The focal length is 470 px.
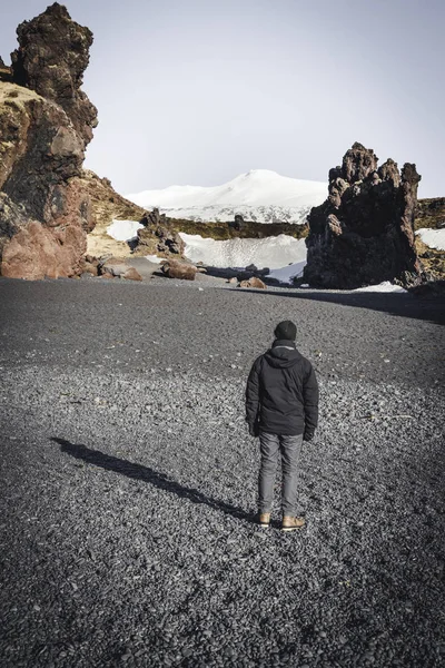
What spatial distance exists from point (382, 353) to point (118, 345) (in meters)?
8.10

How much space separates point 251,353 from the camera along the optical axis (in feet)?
45.8

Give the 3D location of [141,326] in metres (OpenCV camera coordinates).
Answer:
(-2.87, -0.26, 16.61)

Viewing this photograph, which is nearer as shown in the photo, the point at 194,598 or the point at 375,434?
the point at 194,598

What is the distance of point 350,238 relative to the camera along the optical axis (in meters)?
38.3

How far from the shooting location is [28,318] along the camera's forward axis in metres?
16.5

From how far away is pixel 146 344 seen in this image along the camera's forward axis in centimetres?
1463

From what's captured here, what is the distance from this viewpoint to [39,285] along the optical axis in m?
21.4

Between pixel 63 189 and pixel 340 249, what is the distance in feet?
75.0

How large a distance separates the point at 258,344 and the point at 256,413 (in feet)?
32.2

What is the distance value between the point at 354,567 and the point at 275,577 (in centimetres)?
79

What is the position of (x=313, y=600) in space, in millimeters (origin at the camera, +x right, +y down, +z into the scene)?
(770, 2263, 3959)

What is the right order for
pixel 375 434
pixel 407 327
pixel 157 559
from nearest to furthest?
pixel 157 559 → pixel 375 434 → pixel 407 327

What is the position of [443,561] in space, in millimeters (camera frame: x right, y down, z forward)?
(2141, 2206, 4520)

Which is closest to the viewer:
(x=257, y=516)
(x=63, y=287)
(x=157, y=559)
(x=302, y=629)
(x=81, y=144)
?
(x=302, y=629)

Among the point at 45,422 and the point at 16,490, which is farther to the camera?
the point at 45,422

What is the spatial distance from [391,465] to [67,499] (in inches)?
185

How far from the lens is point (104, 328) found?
1605 centimetres

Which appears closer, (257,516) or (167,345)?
(257,516)

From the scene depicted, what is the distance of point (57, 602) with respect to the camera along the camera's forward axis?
3.79 metres

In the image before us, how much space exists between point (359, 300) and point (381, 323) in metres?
7.49

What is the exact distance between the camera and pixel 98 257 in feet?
148

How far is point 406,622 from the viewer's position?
3691 mm
